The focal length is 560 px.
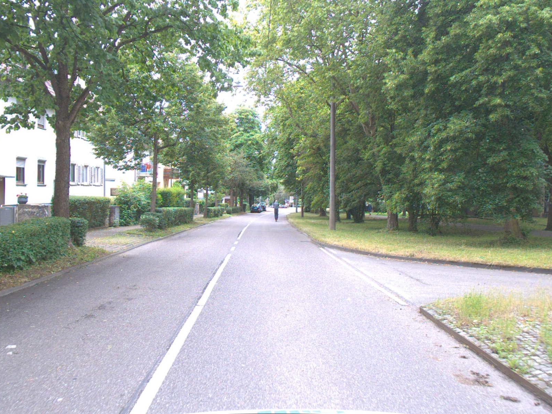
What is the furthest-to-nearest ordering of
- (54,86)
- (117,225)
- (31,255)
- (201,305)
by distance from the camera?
(117,225) → (54,86) → (31,255) → (201,305)

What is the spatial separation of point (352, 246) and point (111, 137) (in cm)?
1162

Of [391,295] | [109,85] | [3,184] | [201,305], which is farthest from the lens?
[3,184]

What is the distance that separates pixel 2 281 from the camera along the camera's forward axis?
9880 mm

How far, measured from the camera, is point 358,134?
3150cm

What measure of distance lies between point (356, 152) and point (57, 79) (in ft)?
72.7

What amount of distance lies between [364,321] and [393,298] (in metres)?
2.01

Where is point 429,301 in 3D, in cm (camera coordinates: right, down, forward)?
(250, 146, 914)

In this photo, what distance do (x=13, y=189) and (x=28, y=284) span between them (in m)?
17.7

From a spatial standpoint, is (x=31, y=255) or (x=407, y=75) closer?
(x=31, y=255)

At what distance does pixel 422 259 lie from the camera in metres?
16.1

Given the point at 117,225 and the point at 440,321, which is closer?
the point at 440,321

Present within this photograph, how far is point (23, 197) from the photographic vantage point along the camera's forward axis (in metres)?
23.3

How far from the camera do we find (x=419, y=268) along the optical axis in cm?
1417

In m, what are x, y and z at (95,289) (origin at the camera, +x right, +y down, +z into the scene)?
(-3.23, 1.41, 9.94)

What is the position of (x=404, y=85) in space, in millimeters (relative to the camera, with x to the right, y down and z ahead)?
(4586, -4141, 19891)

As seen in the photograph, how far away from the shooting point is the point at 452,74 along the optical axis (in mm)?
18834

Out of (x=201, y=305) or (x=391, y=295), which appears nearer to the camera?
(x=201, y=305)

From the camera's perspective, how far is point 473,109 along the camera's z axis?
738 inches

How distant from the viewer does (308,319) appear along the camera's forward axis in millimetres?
7552

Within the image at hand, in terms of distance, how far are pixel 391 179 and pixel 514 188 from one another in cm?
911

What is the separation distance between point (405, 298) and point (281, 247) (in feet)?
36.7

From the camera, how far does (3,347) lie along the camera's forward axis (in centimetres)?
598
